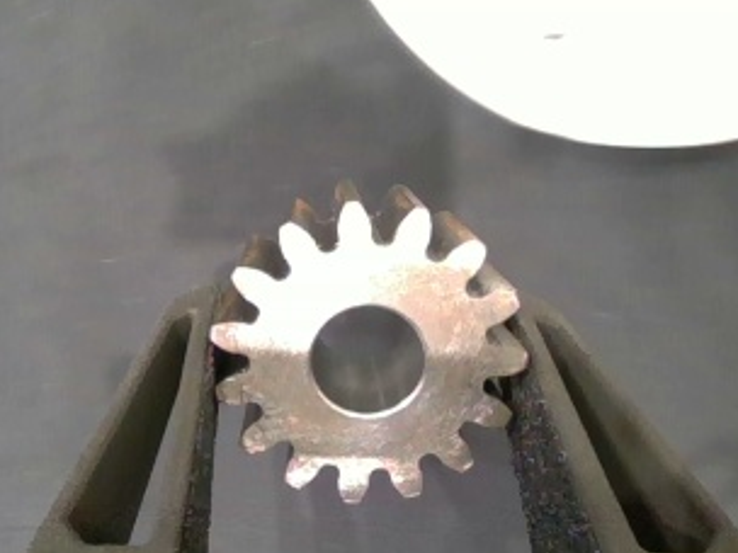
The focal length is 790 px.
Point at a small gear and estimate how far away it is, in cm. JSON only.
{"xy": [392, 275], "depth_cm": 10.0}
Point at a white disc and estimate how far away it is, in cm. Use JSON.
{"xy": [639, 25], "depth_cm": 15.9}
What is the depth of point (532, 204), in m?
0.173
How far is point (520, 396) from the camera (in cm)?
10.3
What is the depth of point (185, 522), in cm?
8.0
